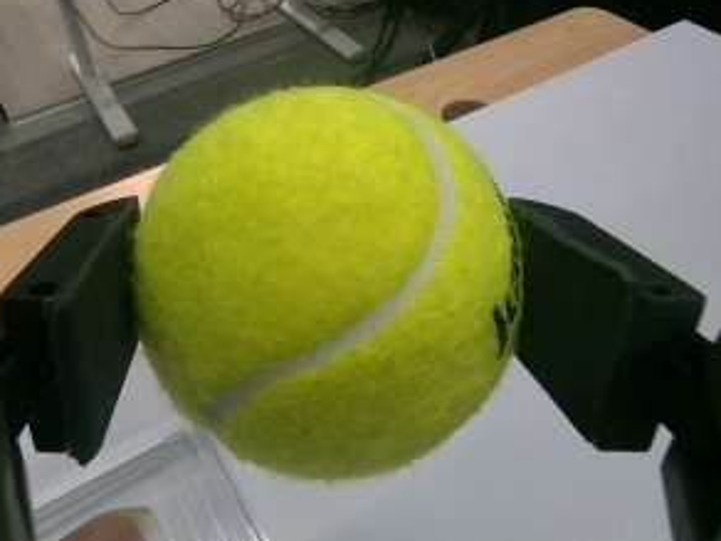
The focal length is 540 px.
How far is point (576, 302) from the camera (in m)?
0.09
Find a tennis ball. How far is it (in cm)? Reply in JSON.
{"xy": [324, 282], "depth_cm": 7.8}
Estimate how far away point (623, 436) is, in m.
0.08
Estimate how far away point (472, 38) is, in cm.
160.1
